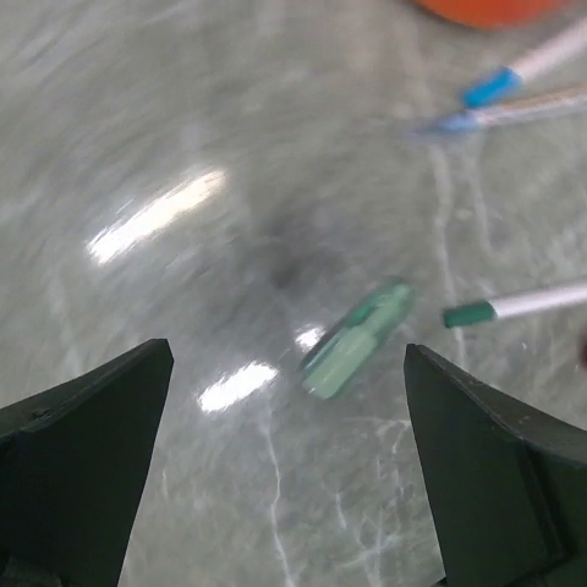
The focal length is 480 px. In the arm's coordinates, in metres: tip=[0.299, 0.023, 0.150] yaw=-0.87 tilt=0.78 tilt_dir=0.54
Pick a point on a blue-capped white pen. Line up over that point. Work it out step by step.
Blue-capped white pen: pixel (585, 97)
Going straight down, the gripper lands at: (261, 299)
Error right in the picture ≈ 0.201 m
Error up in the picture ≈ 0.126 m
Picture right, in the arm's axes = (cos(yaw), sin(yaw)) = (cos(-0.87), sin(-0.87)) = (0.645, -0.764)
Picture up, in the arm's axes = (-sin(yaw), cos(yaw)) = (0.764, 0.645)
Move = error right × picture right + error up × picture up = 0.201 × (0.645, -0.764) + 0.126 × (0.764, 0.645) = (0.226, -0.072) m
Target = tip + move = (0.299, 0.023) + (0.226, -0.072) = (0.525, -0.049) m
Distance to move = √(0.226² + (-0.072)²) = 0.237 m
Lined up before moving (within 0.02 m)? 0.237 ≥ 0.02, so no
